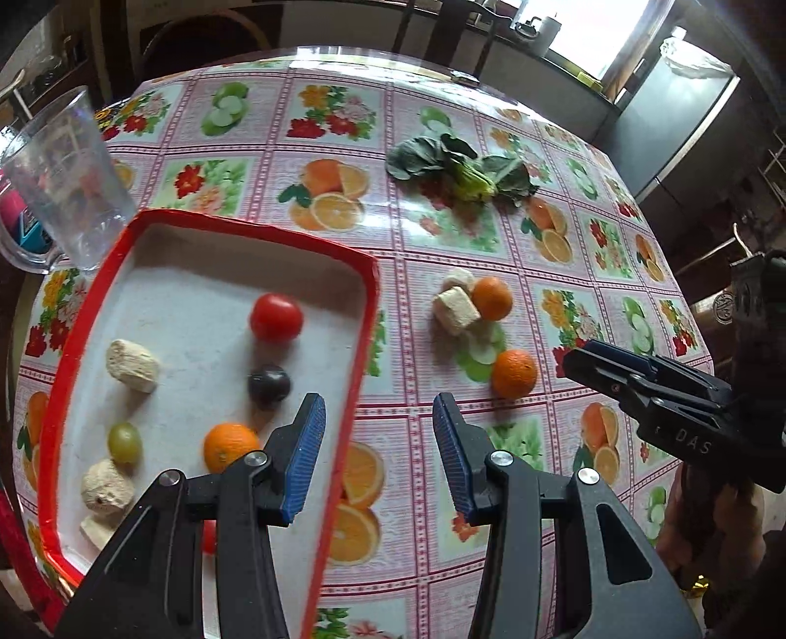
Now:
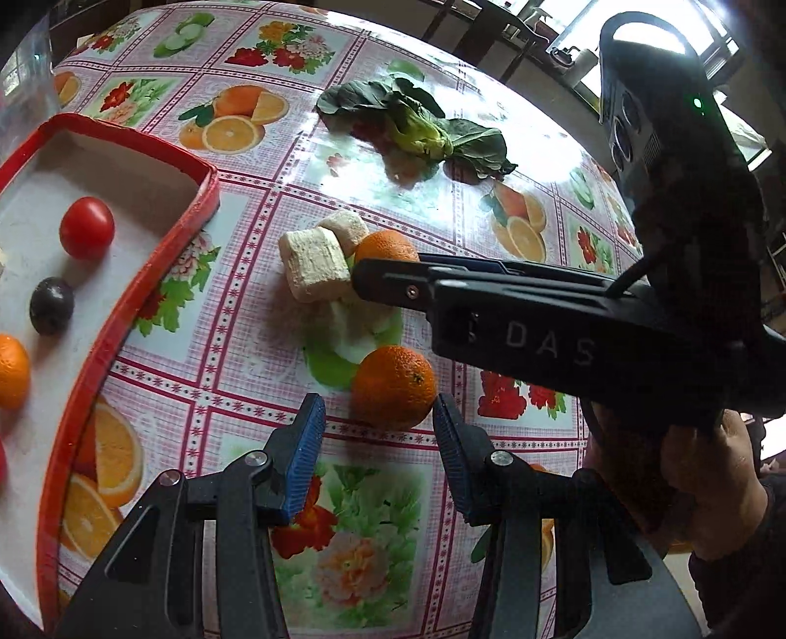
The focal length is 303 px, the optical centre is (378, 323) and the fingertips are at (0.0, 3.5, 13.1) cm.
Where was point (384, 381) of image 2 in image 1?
[509, 373]
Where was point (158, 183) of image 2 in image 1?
[303, 266]
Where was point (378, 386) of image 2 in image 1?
[506, 377]
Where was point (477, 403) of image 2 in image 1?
[555, 371]
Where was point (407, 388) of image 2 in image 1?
[522, 374]
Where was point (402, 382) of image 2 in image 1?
[519, 372]
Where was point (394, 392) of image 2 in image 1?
[515, 378]
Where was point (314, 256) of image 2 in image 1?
[461, 308]
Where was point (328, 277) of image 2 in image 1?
[472, 319]
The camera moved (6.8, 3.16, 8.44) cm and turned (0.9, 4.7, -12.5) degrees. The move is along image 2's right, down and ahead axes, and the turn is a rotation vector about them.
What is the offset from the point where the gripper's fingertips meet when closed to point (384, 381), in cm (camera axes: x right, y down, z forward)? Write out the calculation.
Match in image 1: (509, 373)
Lens distortion: too large to triangulate
Depth ≈ 12.0 cm
Right of the camera = (x - centre x) · depth / focal length = (384 - 378) · 12.0 / 303 = 0.2 cm
Down from the camera = (y - centre y) · depth / focal length = (381 - 323) · 12.0 / 303 = 2.3 cm
From the fingertips = (right, down, depth) - fingertips = (0.2, 2.3, 12.0) - (0.0, 3.5, 13.1) = (0.2, -1.2, -1.1) cm
Is that point where the fingertips would close? maybe
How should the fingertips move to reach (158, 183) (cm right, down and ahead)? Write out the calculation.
Match in image 1: (303, 266)
Lens distortion: too large to triangulate
Depth ≈ 12.3 cm
Right of the camera ≈ -12.4 cm
Down from the camera ≈ -7.9 cm
From the fingertips = (right, down, depth) - fingertips = (-12.4, -7.9, 12.3) - (0.0, 3.5, 13.1) = (-12.4, -11.4, -0.8) cm
Is that point where the fingertips would close? no
